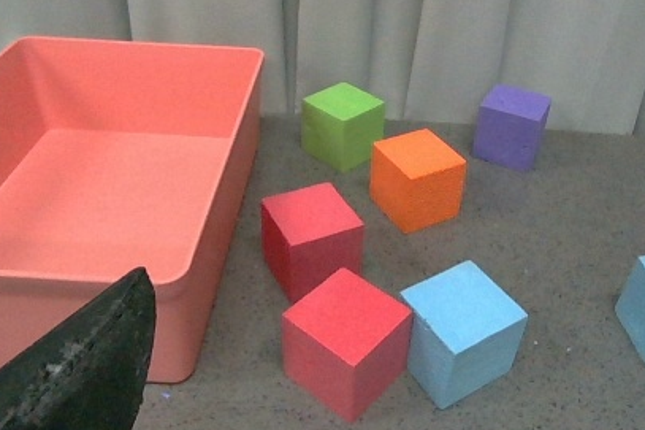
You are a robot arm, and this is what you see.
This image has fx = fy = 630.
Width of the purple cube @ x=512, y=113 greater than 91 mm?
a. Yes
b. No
b
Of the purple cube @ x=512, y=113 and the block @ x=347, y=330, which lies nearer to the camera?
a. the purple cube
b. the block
b
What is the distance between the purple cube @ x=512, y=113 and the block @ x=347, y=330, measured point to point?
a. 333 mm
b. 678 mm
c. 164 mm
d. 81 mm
a
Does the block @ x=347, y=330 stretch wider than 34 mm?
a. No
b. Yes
b
